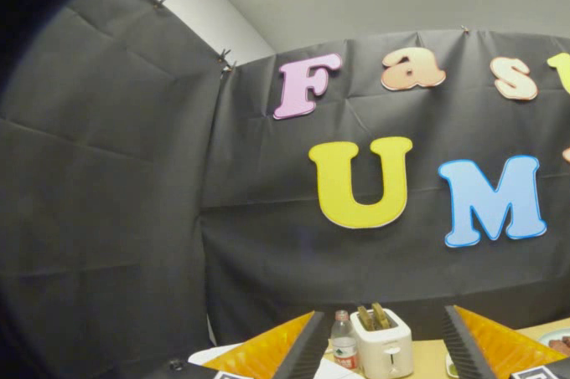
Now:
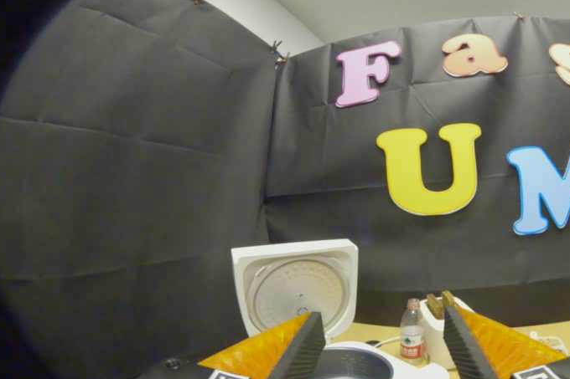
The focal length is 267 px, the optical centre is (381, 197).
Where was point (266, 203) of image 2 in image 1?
[202, 214]
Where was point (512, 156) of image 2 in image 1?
[444, 169]
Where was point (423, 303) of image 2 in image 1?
[354, 315]
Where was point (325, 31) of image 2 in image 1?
[277, 40]
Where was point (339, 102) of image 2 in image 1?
[277, 114]
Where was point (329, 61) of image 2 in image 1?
[272, 72]
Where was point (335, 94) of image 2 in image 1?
[274, 106]
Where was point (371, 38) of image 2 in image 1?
[315, 50]
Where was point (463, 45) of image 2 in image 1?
[404, 59]
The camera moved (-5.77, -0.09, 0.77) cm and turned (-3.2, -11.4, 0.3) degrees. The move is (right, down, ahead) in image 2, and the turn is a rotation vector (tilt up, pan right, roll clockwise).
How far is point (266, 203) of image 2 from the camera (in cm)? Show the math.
In image 1: (202, 214)
Lens distortion: too large to triangulate
Estimated depth ≈ 108.6 cm
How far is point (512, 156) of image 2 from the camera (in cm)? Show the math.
In image 1: (444, 169)
Lens distortion: too large to triangulate
Estimated depth ≈ 81.2 cm
